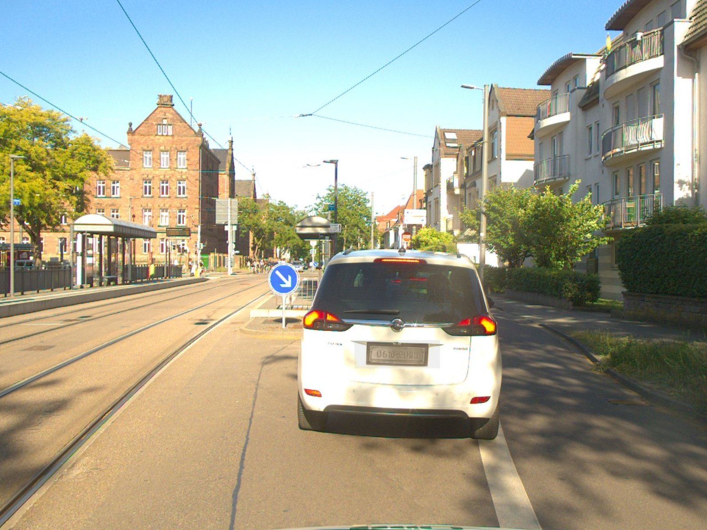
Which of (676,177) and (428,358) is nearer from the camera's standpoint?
(428,358)

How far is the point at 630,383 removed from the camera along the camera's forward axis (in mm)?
9710

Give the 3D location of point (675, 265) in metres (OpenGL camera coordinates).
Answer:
(7.44, -0.01, -16.32)

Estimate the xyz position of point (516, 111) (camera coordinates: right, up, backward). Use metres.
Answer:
(11.44, 10.25, -49.84)

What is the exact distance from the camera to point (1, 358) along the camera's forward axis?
11.3 meters

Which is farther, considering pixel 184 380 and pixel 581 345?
pixel 581 345

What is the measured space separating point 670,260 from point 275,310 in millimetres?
9455

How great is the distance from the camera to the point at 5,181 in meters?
51.2

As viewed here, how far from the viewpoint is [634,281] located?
18.6m

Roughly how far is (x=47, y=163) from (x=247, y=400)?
5147 centimetres

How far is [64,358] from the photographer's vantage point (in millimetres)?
11347

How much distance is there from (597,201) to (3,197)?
39.1 m

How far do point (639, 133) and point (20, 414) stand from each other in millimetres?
24594

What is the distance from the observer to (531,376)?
10193 millimetres

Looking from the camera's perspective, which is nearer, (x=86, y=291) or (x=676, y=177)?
(x=676, y=177)

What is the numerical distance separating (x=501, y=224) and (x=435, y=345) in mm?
29997

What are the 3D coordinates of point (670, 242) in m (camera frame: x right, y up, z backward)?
(7.38, 0.50, -16.43)

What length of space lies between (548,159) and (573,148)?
3919mm

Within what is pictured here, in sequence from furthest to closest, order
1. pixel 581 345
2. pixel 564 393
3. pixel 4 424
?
pixel 581 345 → pixel 564 393 → pixel 4 424

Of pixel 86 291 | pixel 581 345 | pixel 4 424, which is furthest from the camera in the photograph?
pixel 86 291

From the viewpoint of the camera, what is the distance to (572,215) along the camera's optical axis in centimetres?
2877

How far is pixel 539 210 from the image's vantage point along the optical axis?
2910 centimetres

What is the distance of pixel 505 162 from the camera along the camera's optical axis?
49556 mm
